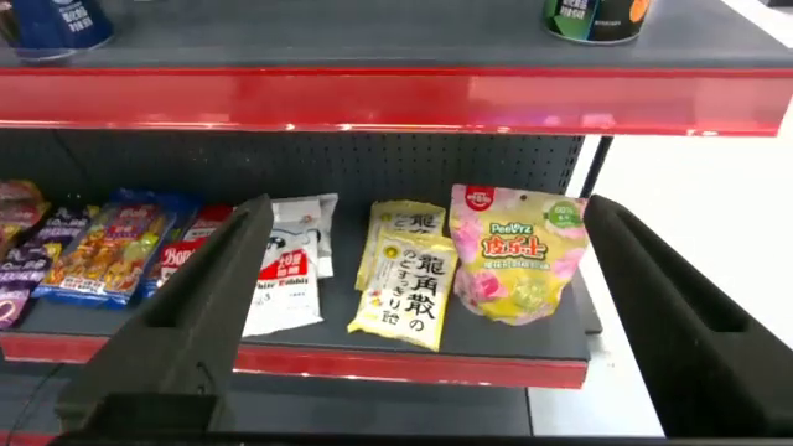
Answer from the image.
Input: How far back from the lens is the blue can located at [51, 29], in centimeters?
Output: 25.8 cm.
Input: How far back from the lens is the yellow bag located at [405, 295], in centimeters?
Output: 59.6 cm.
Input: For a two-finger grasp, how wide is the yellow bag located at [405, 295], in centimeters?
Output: 11.8 cm.
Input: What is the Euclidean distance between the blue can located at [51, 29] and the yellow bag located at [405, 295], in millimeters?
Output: 470 mm.
